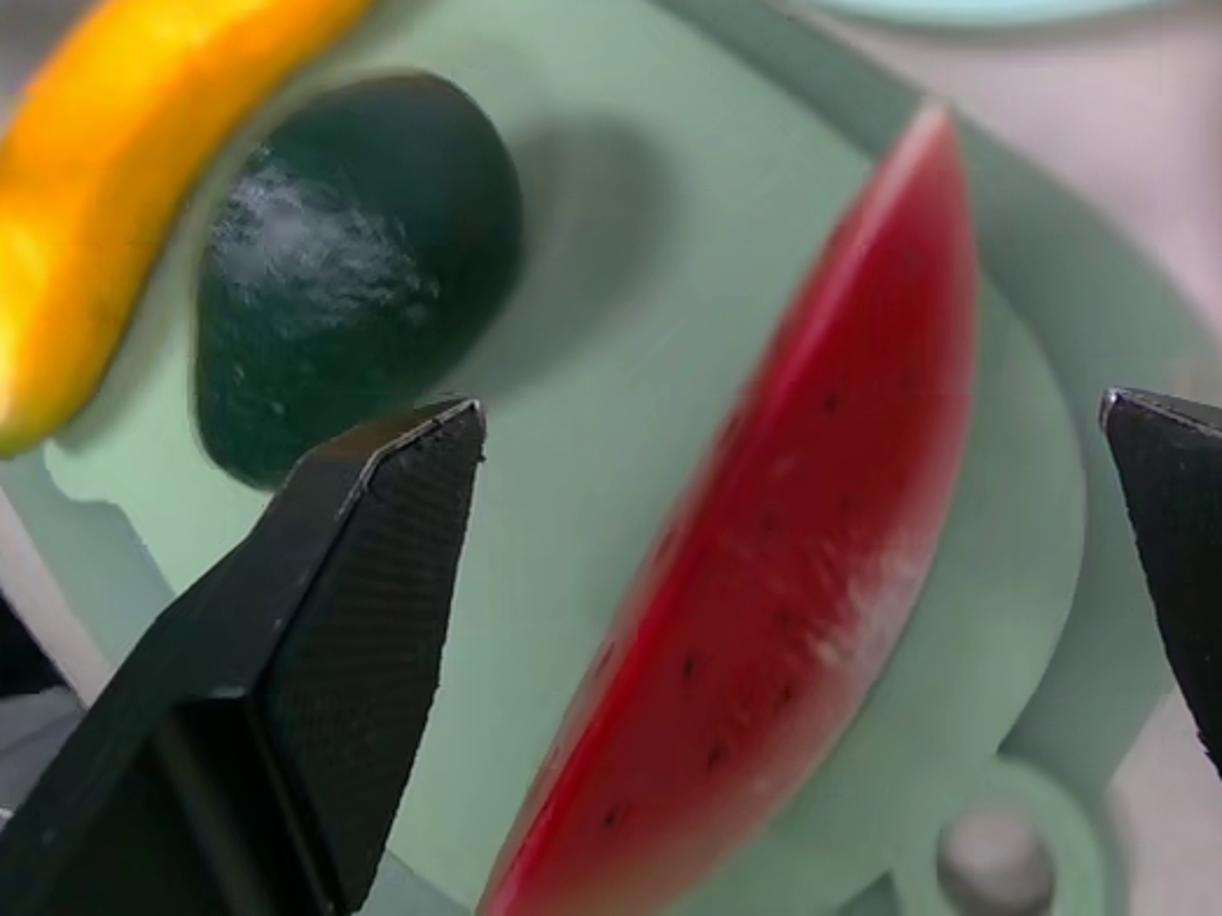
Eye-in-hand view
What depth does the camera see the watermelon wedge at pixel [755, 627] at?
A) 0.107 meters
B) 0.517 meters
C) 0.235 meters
A) 0.107 meters
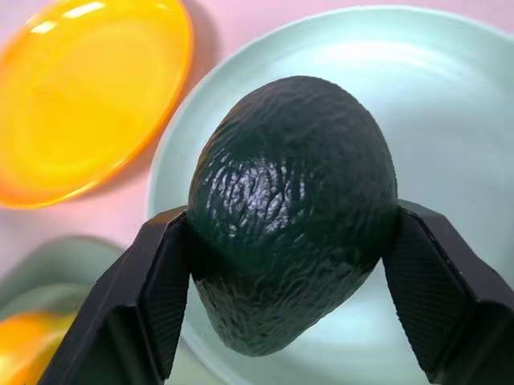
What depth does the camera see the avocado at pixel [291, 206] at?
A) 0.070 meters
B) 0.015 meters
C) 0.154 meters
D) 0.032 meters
A) 0.070 meters
